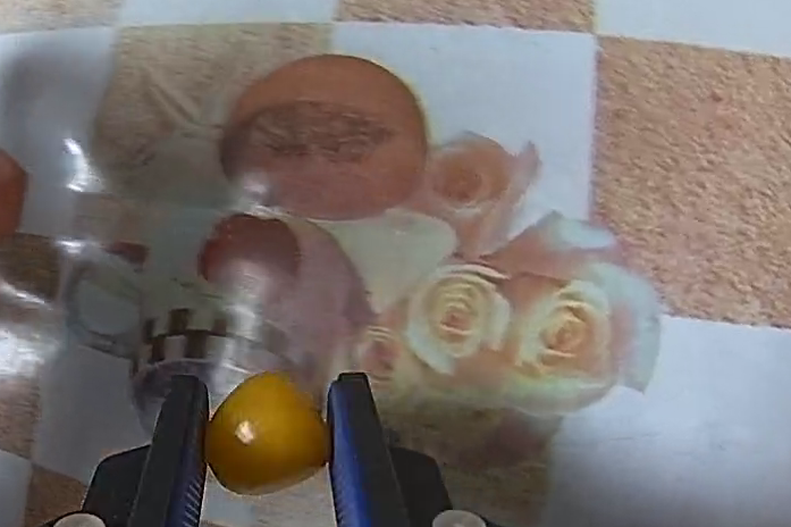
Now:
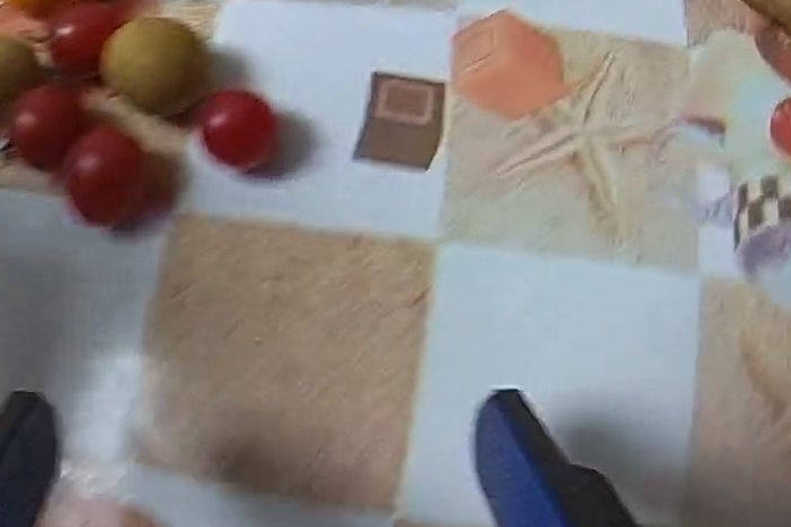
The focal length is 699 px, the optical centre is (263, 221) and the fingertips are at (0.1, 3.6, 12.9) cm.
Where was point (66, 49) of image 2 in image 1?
out of view
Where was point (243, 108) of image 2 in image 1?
out of view
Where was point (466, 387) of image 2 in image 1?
out of view
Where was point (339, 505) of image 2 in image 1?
[544, 29]
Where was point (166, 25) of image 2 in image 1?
out of view
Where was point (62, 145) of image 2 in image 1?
out of view
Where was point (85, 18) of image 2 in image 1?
out of view
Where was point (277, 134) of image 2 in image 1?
out of view
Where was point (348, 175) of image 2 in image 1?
out of view
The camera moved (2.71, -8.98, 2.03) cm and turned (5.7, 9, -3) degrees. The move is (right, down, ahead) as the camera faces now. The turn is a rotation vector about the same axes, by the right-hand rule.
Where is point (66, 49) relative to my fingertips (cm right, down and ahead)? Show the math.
Same point in image 1: out of view, so can't triangulate
Depth ≈ 17.8 cm
Right of the camera ≈ -5.3 cm
Down from the camera ≈ -4.6 cm
From the fingertips = (right, down, depth) - fingertips = (-5.3, -4.6, 17.8) - (0.1, 3.6, 12.9) = (-5.4, -8.2, 4.9) cm
Would closing now pinch that exact spot? no
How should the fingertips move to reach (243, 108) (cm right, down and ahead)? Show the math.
Same point in image 1: out of view, so can't triangulate
Depth ≈ 16.1 cm
Right of the camera = (x - centre x) · depth / focal length = (243 - 263) · 16.1 / 699 = -0.5 cm
Down from the camera = (y - centre y) · depth / focal length = (108 - 221) · 16.1 / 699 = -2.6 cm
From the fingertips = (right, down, depth) - fingertips = (-0.5, -2.6, 16.1) - (0.1, 3.6, 12.9) = (-0.6, -6.2, 3.2) cm
Would closing now pinch that exact spot? no
